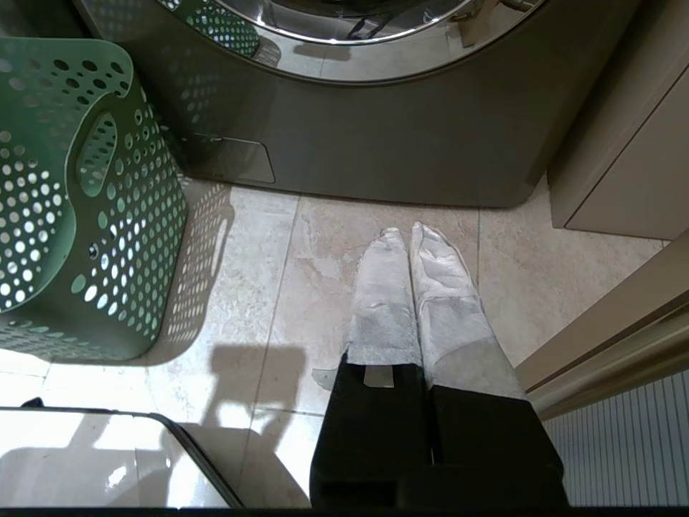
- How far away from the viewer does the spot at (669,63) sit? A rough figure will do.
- 19 in, roughly.
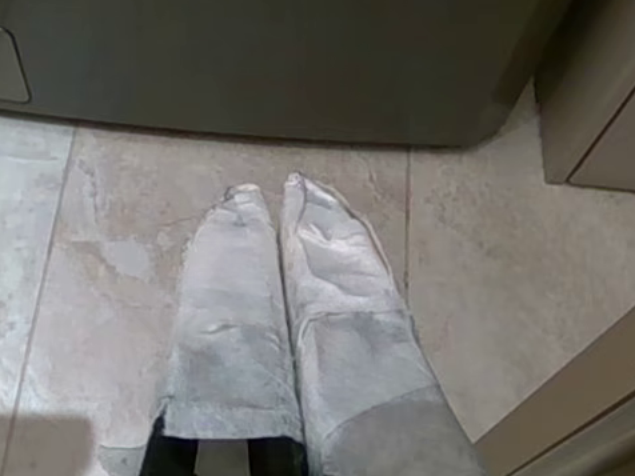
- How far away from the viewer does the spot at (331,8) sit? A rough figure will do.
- 26 in, roughly.
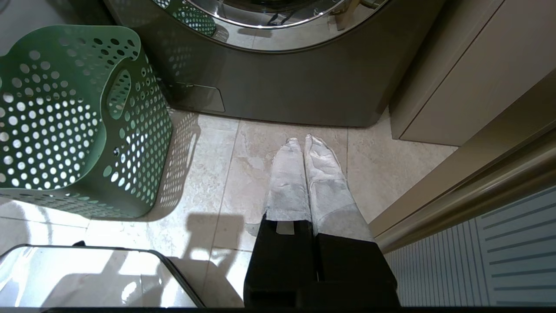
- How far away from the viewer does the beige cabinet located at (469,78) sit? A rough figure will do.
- 23 in, roughly.
